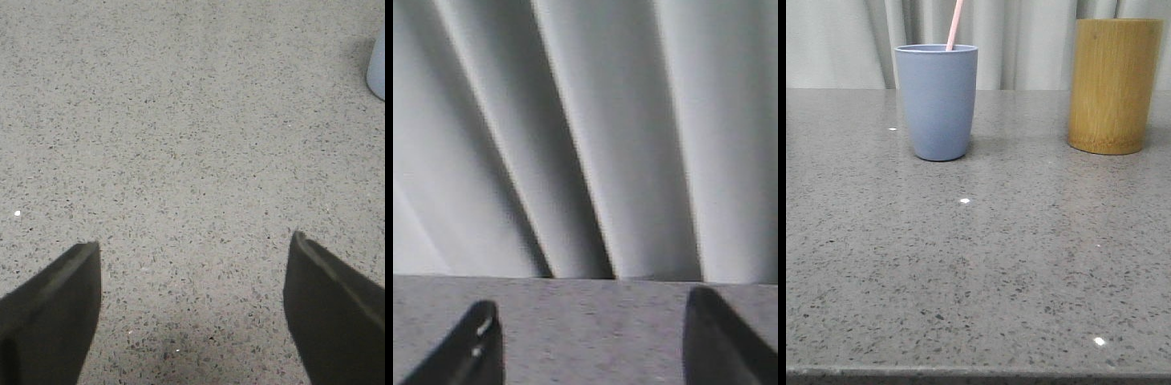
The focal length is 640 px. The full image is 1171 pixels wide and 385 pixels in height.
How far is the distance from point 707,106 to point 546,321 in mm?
236

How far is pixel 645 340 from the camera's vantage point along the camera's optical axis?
1.667ft

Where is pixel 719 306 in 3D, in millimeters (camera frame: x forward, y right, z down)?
(106, 22, 18)

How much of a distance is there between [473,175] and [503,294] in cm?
11.9

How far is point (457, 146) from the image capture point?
0.554m

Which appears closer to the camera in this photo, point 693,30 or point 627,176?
point 693,30

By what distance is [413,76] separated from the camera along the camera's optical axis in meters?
0.519

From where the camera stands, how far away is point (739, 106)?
17.93 inches

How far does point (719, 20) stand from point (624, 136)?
131mm

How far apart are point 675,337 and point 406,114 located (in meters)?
0.284

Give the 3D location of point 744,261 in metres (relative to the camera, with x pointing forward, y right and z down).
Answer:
(0.530, 0.131, 0.057)

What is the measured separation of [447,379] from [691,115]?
388 mm

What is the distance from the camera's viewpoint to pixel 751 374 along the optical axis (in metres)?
0.084

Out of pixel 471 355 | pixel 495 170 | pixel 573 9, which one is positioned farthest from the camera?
pixel 495 170

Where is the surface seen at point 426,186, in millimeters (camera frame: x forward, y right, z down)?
(579, -143, -6)

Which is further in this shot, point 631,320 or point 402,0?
point 631,320

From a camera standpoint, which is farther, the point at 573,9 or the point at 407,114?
the point at 407,114

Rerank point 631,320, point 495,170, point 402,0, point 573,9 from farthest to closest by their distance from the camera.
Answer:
point 495,170, point 631,320, point 402,0, point 573,9

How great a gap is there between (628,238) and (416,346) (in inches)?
8.39

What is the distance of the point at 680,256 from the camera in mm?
581

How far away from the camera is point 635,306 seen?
1.780 ft

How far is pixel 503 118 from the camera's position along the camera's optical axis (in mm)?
516

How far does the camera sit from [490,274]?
24.95 inches
